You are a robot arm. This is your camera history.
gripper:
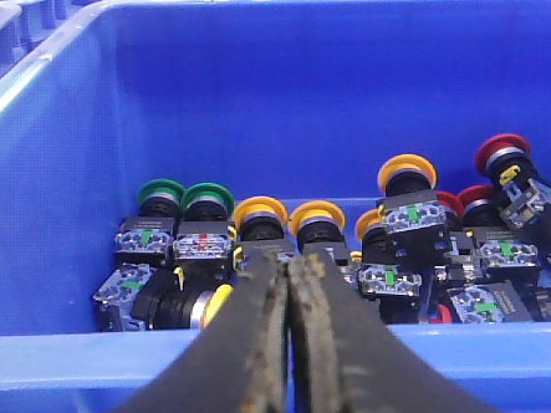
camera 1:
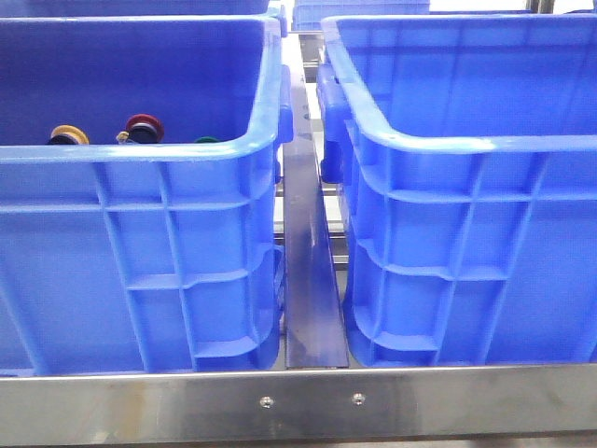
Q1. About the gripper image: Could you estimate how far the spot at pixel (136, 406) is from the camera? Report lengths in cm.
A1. 7.0 cm.

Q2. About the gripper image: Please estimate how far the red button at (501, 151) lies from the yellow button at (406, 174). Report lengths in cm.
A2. 7.4 cm.

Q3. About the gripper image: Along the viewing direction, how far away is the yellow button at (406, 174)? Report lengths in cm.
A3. 39.3 cm.

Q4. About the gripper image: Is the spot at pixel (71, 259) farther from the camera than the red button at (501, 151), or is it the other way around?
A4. The red button at (501, 151).

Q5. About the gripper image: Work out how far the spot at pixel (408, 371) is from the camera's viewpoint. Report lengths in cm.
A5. 7.8 cm.

